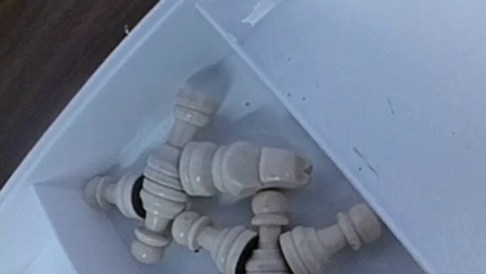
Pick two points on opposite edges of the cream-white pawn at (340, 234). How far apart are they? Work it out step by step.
Physical span ≈ 2.7 cm
Endpoints: (286, 262), (376, 217)
Span in the image = √((376 - 286)² + (262 - 217)²) = 101 px
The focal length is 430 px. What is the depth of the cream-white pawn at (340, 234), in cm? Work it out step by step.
Depth = focal length · physical span / span in the image = 430 · 2.7 / 101 = 11.5 cm
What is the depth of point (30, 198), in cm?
13.0
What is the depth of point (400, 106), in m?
0.12
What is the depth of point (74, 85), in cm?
17.1
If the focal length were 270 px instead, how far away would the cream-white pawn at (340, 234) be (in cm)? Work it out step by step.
Depth = focal length · physical span / span in the image = 270 · 2.7 / 101 = 7.2 cm
